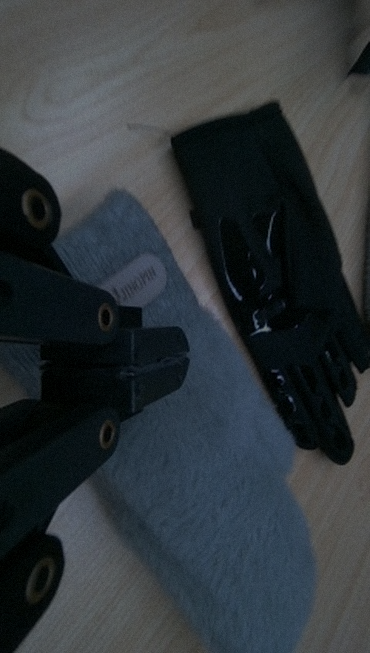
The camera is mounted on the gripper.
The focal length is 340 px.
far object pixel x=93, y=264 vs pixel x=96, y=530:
Pixel x=96, y=530
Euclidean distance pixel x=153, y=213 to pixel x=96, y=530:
0.152 meters
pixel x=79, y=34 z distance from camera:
0.154 meters
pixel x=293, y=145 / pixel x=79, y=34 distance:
0.127 meters
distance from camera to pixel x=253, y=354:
0.191 meters
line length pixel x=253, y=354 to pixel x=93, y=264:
0.113 meters
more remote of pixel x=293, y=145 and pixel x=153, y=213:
Pixel x=293, y=145
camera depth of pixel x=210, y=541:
0.148 meters
